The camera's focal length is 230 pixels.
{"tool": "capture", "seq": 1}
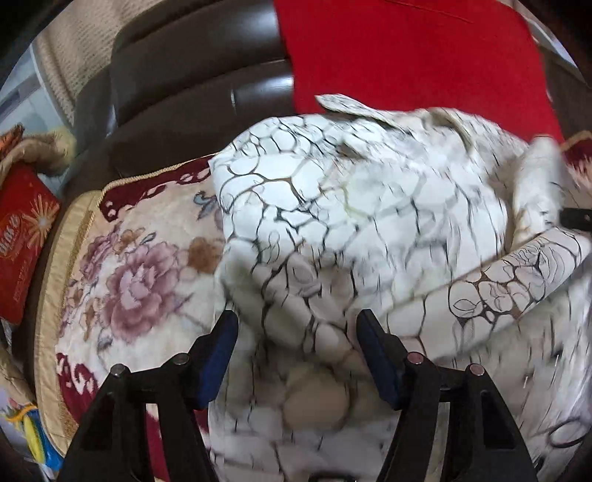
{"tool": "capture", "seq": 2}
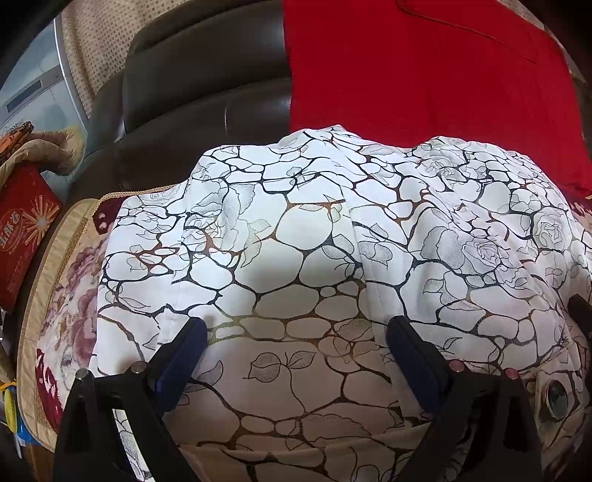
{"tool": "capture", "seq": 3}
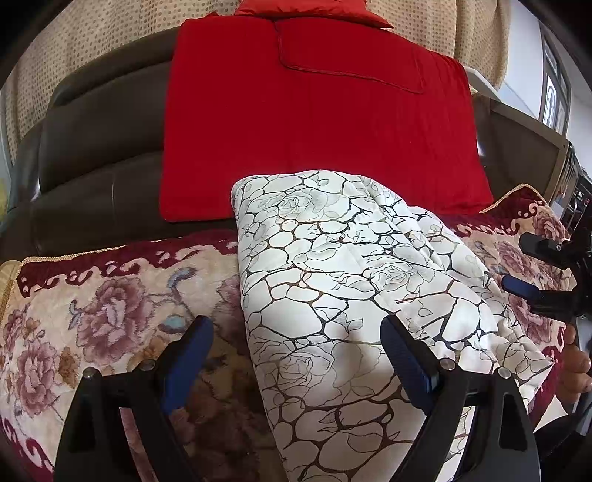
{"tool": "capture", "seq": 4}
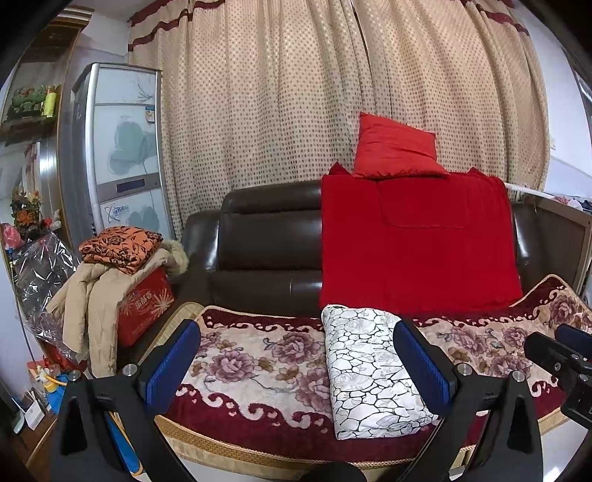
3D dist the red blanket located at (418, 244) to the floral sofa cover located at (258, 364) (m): 0.644
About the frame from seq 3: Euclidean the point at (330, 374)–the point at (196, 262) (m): 0.250
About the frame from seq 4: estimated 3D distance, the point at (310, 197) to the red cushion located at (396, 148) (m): 0.443
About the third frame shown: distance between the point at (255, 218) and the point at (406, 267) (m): 0.173
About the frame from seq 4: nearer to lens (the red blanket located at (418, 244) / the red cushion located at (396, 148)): red blanket
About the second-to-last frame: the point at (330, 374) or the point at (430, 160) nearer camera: point at (330, 374)
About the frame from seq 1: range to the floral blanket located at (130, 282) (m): 0.222
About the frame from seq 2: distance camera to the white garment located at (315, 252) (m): 0.143
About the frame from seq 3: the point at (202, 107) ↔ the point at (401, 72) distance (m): 0.460
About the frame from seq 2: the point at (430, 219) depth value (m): 0.141
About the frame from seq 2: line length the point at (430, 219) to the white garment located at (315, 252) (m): 0.088
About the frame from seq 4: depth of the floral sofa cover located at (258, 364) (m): 0.541
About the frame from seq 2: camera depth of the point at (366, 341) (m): 0.110
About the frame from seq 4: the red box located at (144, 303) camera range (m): 0.613
